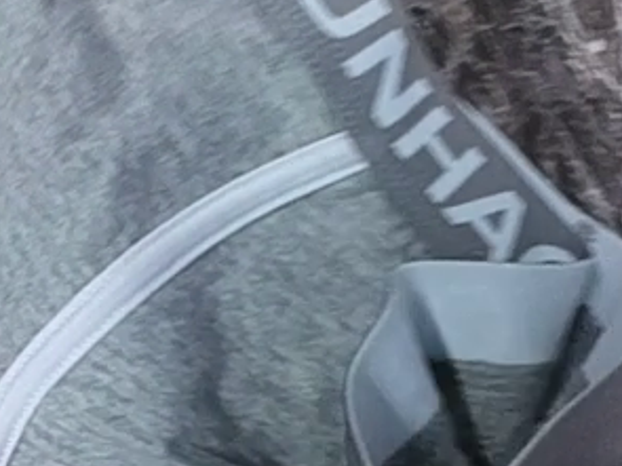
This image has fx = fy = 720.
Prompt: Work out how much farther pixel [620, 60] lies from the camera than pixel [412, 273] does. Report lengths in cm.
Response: About 2.9 centimetres.

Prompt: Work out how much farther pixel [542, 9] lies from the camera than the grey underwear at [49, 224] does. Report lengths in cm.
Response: About 3.6 centimetres.

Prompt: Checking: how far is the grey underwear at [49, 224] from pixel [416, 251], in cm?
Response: About 8.0 centimetres.

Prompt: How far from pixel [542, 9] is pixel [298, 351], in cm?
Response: About 10.8 centimetres.

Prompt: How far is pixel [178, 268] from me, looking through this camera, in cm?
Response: About 14.7 centimetres.

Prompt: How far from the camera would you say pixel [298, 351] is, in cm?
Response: About 15.5 centimetres.

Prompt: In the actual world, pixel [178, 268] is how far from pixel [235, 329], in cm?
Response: About 1.7 centimetres.

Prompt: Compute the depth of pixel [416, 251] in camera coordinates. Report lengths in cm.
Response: About 16.2 centimetres.

